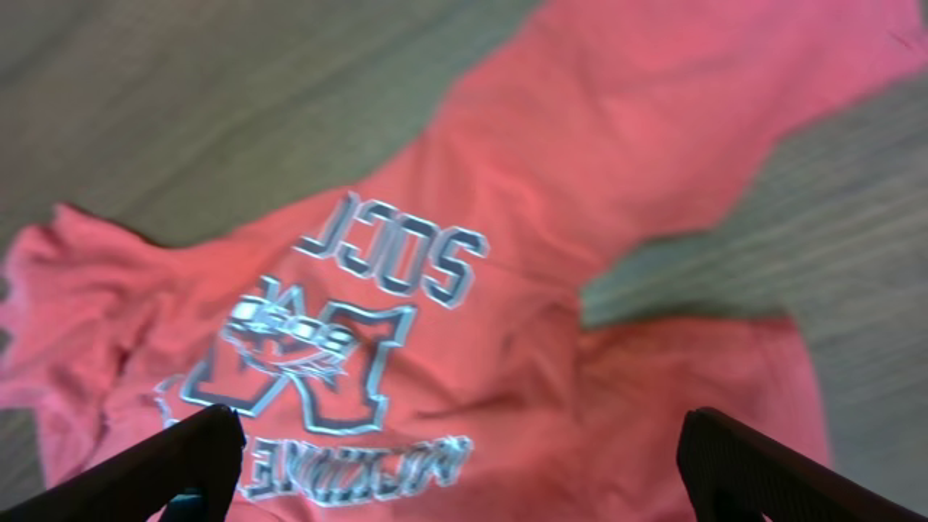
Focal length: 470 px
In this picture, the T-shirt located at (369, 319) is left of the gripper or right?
left
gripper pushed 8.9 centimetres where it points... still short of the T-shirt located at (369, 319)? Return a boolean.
true
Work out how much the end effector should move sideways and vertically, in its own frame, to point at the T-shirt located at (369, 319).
left by 6.2 centimetres, down by 9.8 centimetres
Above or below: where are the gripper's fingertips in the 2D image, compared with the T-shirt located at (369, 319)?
below
